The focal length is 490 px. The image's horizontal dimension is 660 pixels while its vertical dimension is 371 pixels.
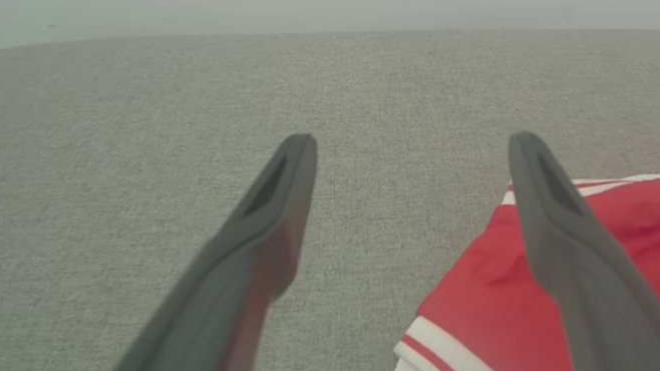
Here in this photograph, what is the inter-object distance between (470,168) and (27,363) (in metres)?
0.224

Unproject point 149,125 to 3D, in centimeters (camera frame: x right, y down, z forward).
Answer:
(-11.6, -4.1, 34.4)

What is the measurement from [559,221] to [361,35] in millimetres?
396

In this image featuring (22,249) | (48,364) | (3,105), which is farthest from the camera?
(3,105)

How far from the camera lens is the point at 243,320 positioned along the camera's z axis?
0.075m

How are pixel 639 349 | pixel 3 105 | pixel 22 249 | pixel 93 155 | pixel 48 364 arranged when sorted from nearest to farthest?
pixel 639 349 → pixel 48 364 → pixel 22 249 → pixel 93 155 → pixel 3 105

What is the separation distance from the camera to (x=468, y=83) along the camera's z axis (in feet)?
1.144

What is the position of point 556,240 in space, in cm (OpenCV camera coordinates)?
(3.6, 0.9, 7.4)

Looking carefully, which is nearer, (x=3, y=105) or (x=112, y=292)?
(x=112, y=292)

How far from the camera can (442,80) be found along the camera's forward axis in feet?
1.162

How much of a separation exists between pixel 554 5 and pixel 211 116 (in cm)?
44.5

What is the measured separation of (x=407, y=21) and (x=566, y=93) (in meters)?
0.299

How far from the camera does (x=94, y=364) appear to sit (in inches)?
9.11

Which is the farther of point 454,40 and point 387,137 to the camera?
point 454,40

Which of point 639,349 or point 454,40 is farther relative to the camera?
point 454,40

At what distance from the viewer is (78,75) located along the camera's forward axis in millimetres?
413

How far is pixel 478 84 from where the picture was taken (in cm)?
34.5

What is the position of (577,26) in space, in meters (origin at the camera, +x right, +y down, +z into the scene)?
(0.316, -0.203, 0.564)

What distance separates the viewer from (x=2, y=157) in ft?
1.107

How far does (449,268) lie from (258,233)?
17.3 cm

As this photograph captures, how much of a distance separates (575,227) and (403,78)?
0.988ft

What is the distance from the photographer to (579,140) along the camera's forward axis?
11.25 inches

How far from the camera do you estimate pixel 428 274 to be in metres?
0.236
